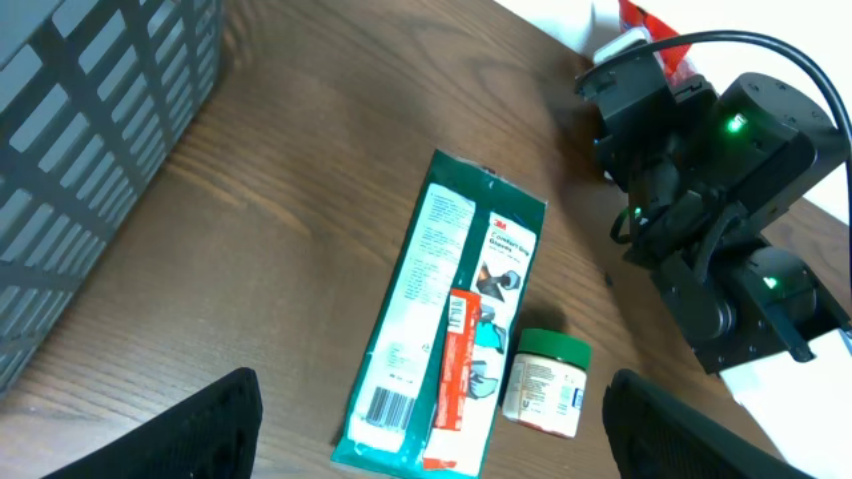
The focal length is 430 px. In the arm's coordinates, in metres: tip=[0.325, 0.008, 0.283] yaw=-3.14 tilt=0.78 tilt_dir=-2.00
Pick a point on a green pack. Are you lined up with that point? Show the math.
Green pack: at (477, 220)
Going straight down, the gripper lands at: (291, 355)
Offset right in the picture ≈ 0.166 m
Offset up in the picture ≈ 0.132 m
Picture right, in the arm's axes = (cos(yaw), sin(yaw)) = (cos(-3.14), sin(-3.14)) = (-1.000, -0.002)
Picture up, in the arm's axes = (-sin(yaw), cos(yaw)) = (0.002, -1.000)
Move = offset right · picture right + offset up · picture up = 0.166 · (-1.000, -0.002) + 0.132 · (0.002, -1.000) = (-0.166, -0.132) m
New position = tip + move = (0.325, 0.008) + (-0.166, -0.132) = (0.159, -0.124) m
Length of the move = √((-0.166)² + (-0.132)²) = 0.212 m
Lined up (within 0.02 m)? 0.212 ≥ 0.02, so no
